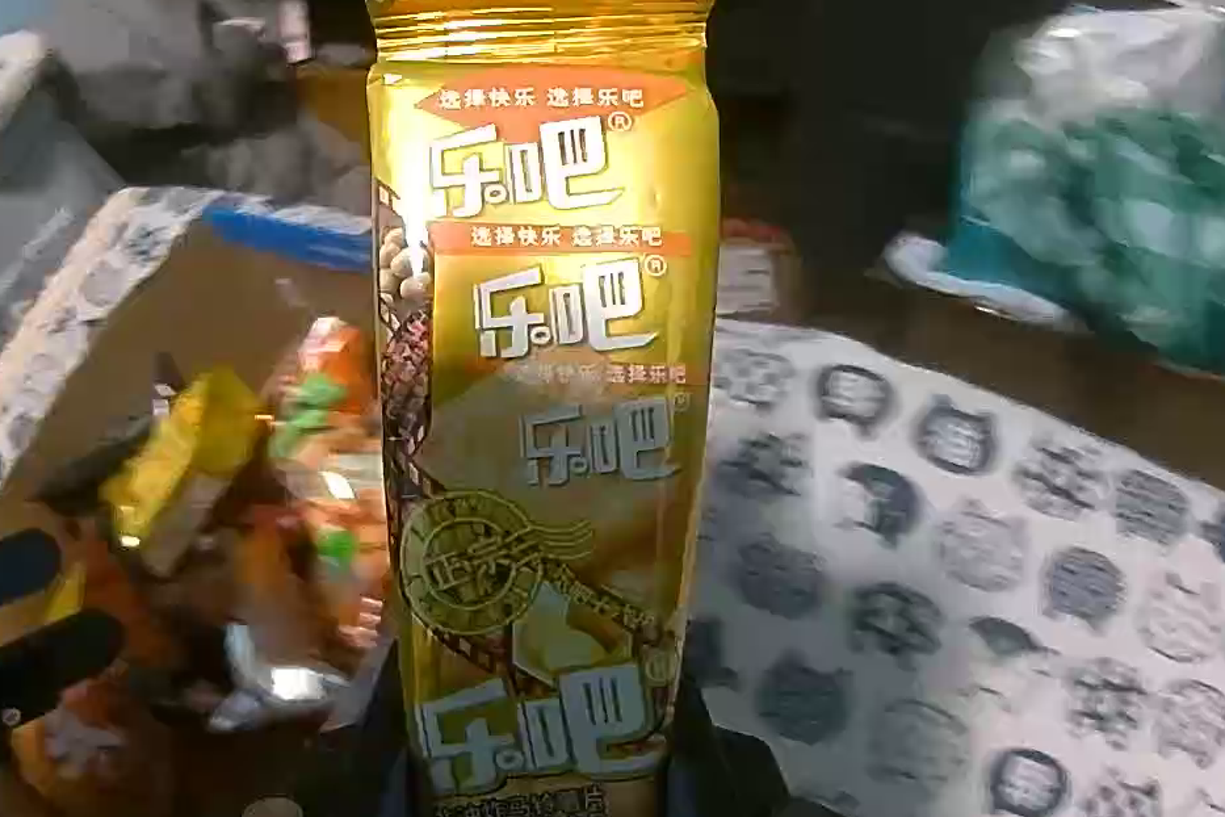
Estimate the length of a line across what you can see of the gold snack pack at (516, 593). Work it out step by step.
True size ~ 3.3 cm
Endpoints: (399, 596), (685, 591)
Size in pixels = sqrt((685 - 399)**2 + (596 - 591)**2) = 286 px
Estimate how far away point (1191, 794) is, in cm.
23.8
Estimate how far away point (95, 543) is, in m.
0.290
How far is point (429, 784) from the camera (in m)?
0.095
